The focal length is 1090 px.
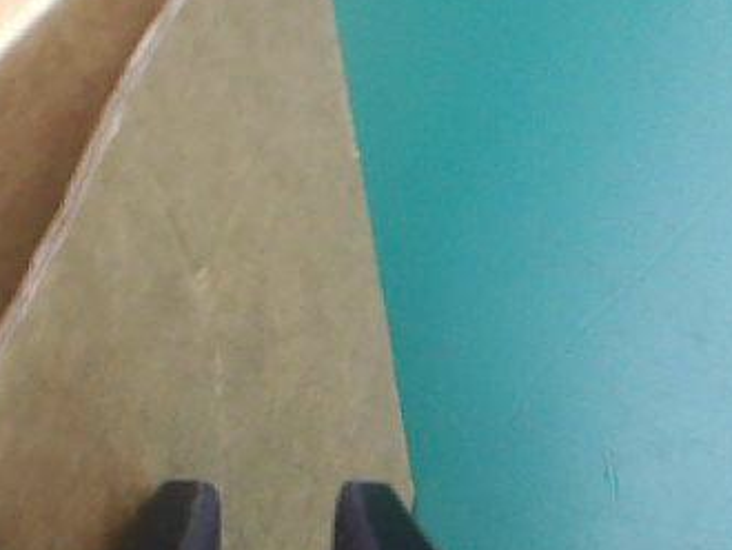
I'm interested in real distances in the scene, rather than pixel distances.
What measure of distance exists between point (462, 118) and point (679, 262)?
0.224 feet

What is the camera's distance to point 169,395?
0.118 m

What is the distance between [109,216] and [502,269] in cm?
18.8

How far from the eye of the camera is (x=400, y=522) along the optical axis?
10.8 centimetres

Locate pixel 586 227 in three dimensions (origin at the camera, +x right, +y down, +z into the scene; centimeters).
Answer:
(5.4, -1.2, 27.7)

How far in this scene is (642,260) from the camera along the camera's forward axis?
27.0 centimetres

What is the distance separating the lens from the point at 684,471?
24.8 cm

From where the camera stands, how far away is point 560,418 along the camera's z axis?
0.261m

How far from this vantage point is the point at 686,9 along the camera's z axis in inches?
11.47

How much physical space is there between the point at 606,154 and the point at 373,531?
0.195 meters

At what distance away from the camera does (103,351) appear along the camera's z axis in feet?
0.337

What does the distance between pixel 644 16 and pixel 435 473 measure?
0.428 feet

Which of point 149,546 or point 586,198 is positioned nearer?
point 149,546

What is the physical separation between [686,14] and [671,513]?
128 millimetres

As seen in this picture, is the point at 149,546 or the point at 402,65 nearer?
the point at 149,546

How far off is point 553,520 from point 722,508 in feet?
0.115

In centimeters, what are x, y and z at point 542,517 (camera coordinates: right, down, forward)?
(3.9, 5.5, 25.3)

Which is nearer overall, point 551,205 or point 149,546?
point 149,546

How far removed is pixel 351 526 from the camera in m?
0.106

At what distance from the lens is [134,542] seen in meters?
0.100

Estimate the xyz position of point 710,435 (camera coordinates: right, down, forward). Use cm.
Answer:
(7.5, 3.5, 25.0)
